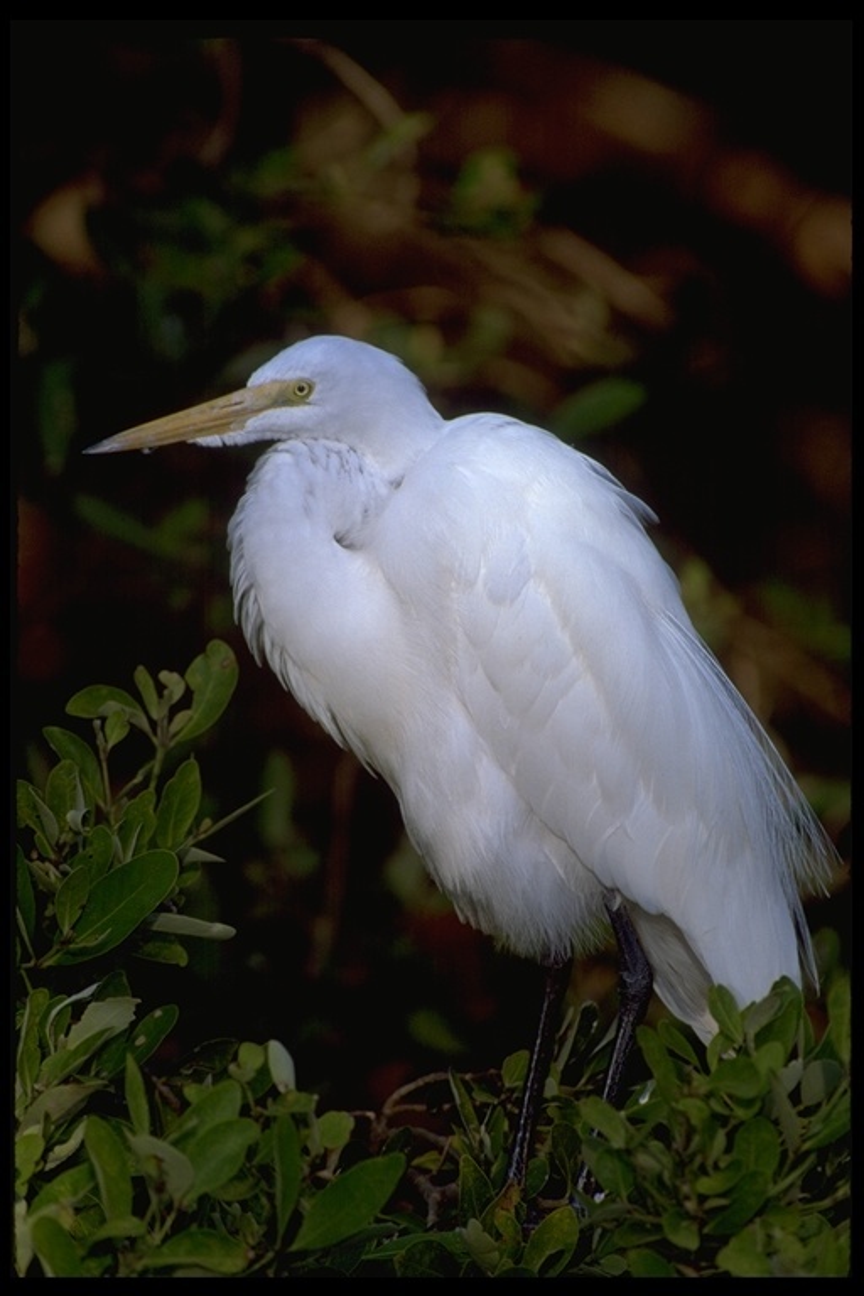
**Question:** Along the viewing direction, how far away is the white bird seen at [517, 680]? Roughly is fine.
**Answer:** Roughly 130cm

